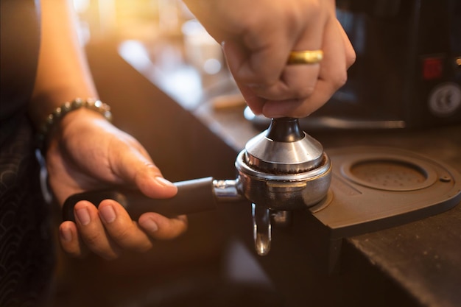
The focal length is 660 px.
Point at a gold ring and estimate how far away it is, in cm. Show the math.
Location: (305, 57)
Opposite edges: (288, 58), (322, 55)
Apparent span = √((322 - 288)² + (58 - 55)²) = 34 px
Real span ≈ 2.0 cm
Depth = focal length × real span / apparent span = 660 × 2.0 / 34 = 38.8 cm
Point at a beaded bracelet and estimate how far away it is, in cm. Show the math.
Location: (66, 110)
Opposite edges: (37, 135), (101, 101)
Apparent span = √((101 - 37)² + (135 - 101)²) = 72 px
Real span ≈ 7.0 cm
Depth = focal length × real span / apparent span = 660 × 7.0 / 72 = 64.2 cm
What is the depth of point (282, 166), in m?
0.44
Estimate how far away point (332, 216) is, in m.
0.45
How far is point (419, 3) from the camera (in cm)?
55.4
